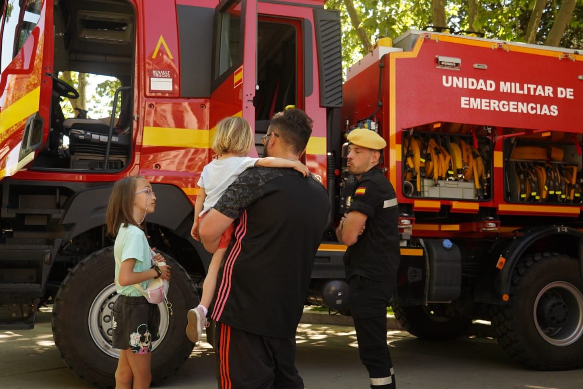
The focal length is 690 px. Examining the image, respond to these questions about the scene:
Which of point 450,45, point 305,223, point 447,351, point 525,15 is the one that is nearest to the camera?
point 305,223

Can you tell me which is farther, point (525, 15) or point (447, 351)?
point (525, 15)

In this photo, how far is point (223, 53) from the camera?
17.7 ft

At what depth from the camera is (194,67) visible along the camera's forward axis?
18.0 feet

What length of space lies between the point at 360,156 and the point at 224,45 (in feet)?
5.77

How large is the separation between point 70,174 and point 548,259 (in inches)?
168

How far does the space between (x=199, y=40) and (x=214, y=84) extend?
0.40m

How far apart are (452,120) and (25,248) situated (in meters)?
3.67

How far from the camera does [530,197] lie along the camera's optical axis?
651 centimetres

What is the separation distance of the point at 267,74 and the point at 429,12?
900cm

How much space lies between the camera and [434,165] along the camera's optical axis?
20.3 feet

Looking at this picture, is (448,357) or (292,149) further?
(448,357)

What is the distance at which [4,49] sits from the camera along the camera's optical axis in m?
5.31

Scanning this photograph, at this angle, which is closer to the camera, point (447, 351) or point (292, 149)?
point (292, 149)

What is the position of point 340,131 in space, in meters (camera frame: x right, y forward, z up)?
(0.45, 6.40, 0.58)

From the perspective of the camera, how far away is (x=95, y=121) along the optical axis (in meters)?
5.61

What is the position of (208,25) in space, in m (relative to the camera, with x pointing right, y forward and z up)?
(-0.67, 5.56, 1.37)

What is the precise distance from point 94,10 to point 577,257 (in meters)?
4.93

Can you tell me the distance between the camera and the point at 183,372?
19.5ft

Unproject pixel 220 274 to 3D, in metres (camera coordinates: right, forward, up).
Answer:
(-0.31, 2.98, -0.35)

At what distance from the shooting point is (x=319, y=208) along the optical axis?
9.72 feet

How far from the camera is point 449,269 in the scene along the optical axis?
19.8 feet

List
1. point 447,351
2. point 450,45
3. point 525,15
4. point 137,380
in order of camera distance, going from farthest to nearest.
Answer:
point 525,15 > point 447,351 > point 450,45 > point 137,380
